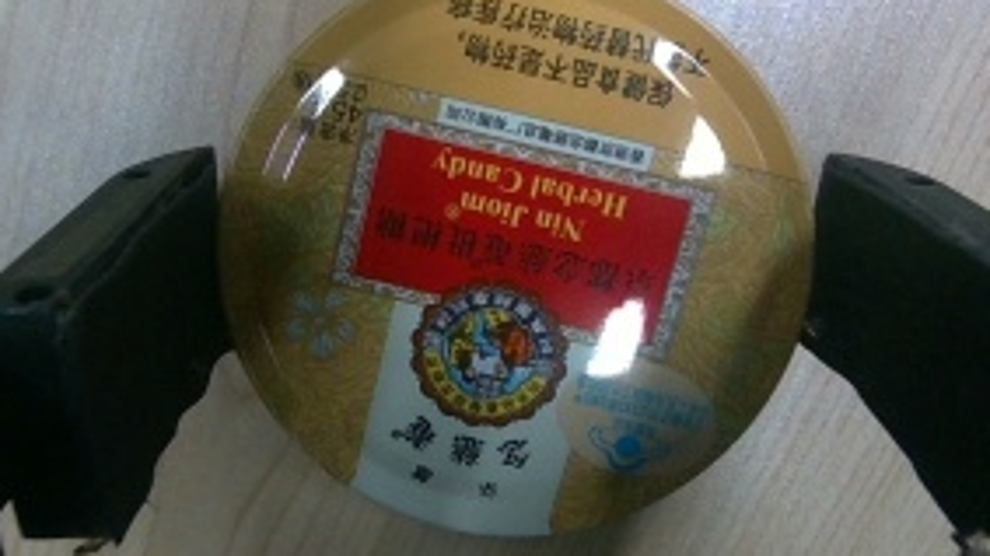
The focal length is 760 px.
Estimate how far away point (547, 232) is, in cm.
8.1
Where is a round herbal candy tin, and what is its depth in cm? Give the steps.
Pixel: (519, 197)
Edges: (222, 246), (809, 246)
Apparent span = 809 − 222 = 587 px
True span ≈ 6.5 cm
Depth = focal length × true span / apparent span = 760 × 6.5 / 587 = 8.4 cm
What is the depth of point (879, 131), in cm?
10.8
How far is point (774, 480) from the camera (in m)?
0.115
